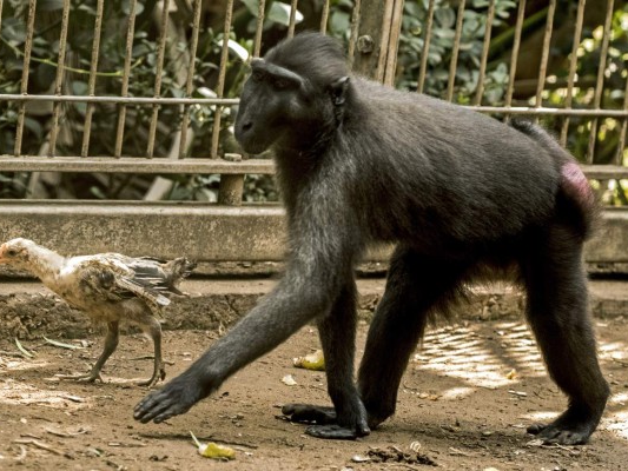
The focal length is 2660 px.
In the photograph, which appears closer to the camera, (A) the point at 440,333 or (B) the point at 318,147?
(B) the point at 318,147

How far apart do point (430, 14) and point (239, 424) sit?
197 inches

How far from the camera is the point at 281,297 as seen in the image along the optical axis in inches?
444

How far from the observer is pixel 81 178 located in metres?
19.5

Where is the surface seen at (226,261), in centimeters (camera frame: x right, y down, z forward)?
(-54, 16, 1637)

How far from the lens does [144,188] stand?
19790 millimetres

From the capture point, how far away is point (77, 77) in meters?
18.5

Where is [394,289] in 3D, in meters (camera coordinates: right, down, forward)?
(0.39, 0.26, 13.04)

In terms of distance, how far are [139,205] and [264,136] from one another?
13.4 feet

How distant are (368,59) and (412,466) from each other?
5.30m

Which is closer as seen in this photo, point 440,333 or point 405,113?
point 405,113

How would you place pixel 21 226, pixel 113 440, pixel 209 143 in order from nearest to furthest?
pixel 113 440, pixel 21 226, pixel 209 143

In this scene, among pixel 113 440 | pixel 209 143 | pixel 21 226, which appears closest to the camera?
pixel 113 440

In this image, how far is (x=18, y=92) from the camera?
59.2 ft

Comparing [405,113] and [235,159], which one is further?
[235,159]

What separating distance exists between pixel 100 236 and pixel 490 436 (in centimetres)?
334

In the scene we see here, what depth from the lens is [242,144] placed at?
38.9 ft

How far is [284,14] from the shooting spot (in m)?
17.5

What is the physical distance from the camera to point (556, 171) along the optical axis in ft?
42.2

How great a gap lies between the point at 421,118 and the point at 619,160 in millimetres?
5785

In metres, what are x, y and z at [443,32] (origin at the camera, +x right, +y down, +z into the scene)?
(0.92, -1.44, 18.90)

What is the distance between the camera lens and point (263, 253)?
16249mm

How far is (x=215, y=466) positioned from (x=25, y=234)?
4611 mm
